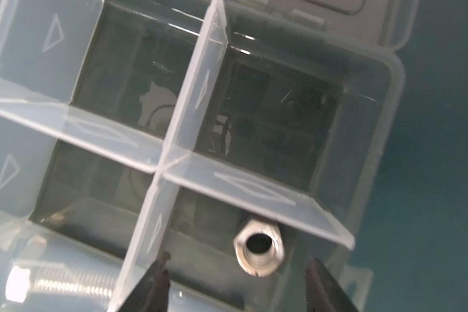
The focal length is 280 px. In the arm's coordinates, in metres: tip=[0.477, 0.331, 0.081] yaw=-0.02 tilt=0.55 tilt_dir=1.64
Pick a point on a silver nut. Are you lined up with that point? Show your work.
Silver nut: at (256, 242)
Where the gripper would land: (237, 233)
Gap right in the image ≈ 0.009 m
Gap up in the image ≈ -0.007 m
Image right, in the arm's axes = (cos(yaw), sin(yaw)) = (cos(-0.02), sin(-0.02)) = (1.000, -0.020)
Image up, in the arm's axes = (-sin(yaw), cos(yaw)) = (0.020, 1.000)
Move = gap right × image right + gap up × image up = 0.009 × (1.000, -0.020) + (-0.007) × (0.020, 1.000) = (0.009, -0.007) m
Goal = tip + move = (0.477, 0.331) + (0.009, -0.007) = (0.486, 0.324) m
Length of the move = √(0.009² + (-0.007)²) = 0.011 m
Lined up (within 0.02 m)? 0.011 < 0.02, so yes
